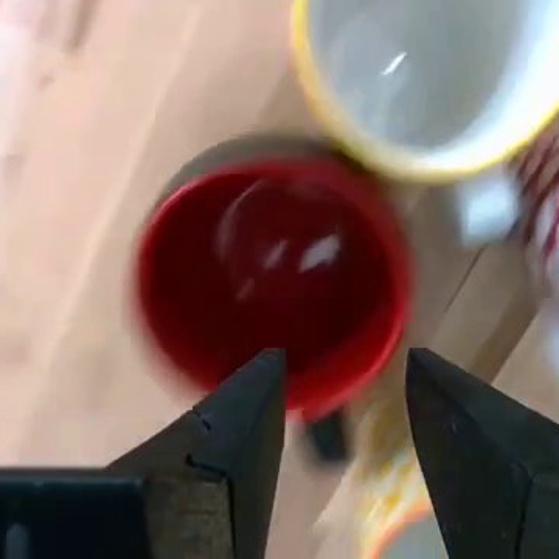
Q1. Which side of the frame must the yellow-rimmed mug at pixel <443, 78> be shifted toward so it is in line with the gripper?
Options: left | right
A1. left

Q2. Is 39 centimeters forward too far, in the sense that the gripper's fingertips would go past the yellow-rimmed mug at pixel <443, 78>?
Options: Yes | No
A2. Yes

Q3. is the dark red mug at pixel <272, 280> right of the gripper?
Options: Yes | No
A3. No

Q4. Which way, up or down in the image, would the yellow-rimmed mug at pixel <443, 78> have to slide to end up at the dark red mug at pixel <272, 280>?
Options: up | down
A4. down

